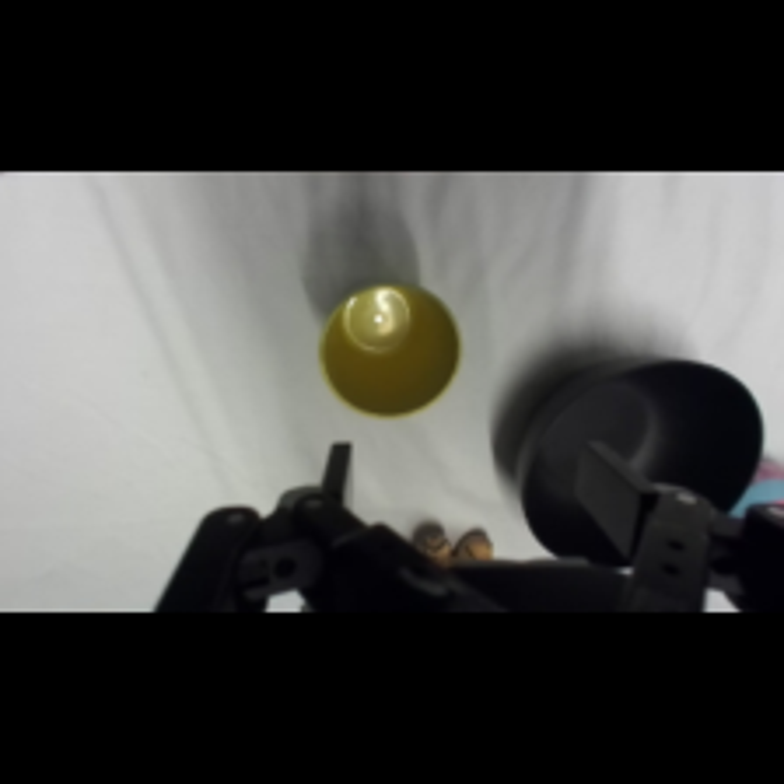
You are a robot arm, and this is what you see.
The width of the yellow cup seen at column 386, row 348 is 8.9 cm.
